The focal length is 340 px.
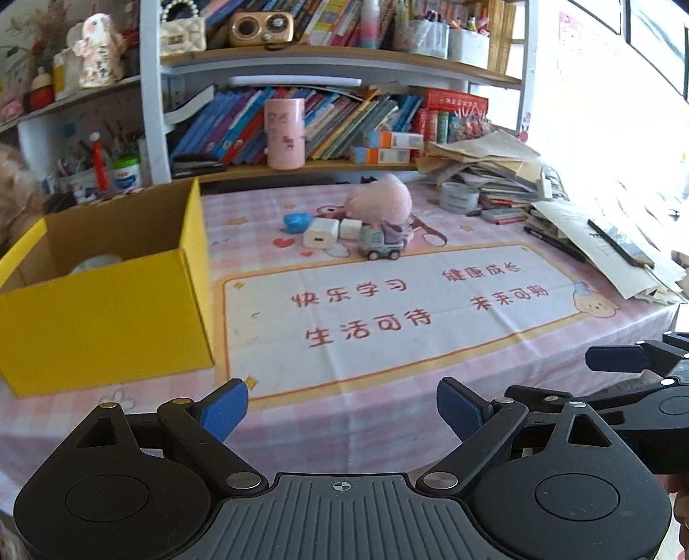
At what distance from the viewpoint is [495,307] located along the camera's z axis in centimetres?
36.9

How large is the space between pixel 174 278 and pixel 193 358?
0.08 meters

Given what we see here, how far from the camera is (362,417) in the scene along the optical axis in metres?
0.25

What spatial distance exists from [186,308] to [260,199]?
1.512 ft

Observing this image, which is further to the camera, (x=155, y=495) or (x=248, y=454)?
(x=248, y=454)

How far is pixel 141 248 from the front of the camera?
389mm

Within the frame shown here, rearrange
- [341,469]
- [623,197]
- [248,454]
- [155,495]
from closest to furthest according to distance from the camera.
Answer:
1. [155,495]
2. [248,454]
3. [341,469]
4. [623,197]

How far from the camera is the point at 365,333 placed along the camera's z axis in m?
0.32

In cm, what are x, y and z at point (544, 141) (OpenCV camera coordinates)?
(83.7, -59.7, 114.5)

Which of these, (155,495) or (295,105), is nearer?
(155,495)

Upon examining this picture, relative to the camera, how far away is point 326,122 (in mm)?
762

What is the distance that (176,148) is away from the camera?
68.5 centimetres

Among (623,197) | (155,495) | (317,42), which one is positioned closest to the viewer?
(155,495)

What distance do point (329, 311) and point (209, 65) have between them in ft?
2.27

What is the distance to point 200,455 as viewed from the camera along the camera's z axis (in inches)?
2.50

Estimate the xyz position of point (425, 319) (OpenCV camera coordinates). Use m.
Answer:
(0.086, 0.041, 0.347)

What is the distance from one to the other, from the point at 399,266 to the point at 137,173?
666 millimetres

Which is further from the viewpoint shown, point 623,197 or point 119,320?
point 623,197

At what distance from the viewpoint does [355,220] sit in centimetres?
50.8

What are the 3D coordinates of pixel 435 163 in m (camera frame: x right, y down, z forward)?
(0.221, -0.287, 0.765)

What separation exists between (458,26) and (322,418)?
0.87 m

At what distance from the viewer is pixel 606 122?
106.0 cm

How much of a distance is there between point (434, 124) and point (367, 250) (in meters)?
0.64
